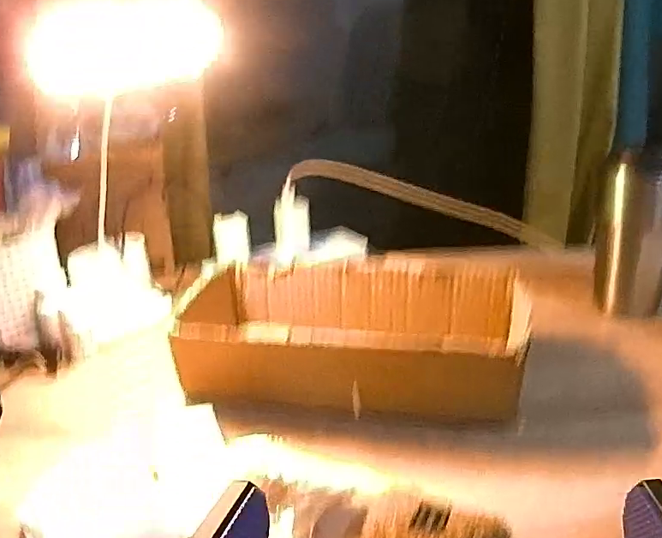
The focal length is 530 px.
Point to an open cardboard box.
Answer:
(360,337)

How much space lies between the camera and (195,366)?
384 mm

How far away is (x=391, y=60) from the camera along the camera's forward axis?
1005 millimetres

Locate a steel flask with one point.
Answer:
(629, 235)

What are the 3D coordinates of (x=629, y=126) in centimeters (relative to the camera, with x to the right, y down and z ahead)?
(63.3, -33.7, 100.2)

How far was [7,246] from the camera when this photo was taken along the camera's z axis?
460mm

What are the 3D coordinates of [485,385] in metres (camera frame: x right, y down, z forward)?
(0.099, 0.075, 0.325)

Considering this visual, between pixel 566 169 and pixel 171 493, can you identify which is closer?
pixel 171 493

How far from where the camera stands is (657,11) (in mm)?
1218

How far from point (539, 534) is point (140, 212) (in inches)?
20.90

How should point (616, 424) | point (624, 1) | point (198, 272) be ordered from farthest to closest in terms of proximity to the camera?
point (624, 1)
point (198, 272)
point (616, 424)

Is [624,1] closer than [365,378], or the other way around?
[365,378]

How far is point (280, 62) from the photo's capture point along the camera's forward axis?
37.95 inches

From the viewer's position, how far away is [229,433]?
36.6 cm

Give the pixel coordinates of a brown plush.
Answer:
[437, 535]

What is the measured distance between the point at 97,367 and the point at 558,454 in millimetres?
407

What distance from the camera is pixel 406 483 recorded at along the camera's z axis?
0.995 ft

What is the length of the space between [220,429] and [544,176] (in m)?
0.87

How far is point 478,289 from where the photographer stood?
42.9 cm

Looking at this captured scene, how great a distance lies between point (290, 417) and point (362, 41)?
2.717 feet
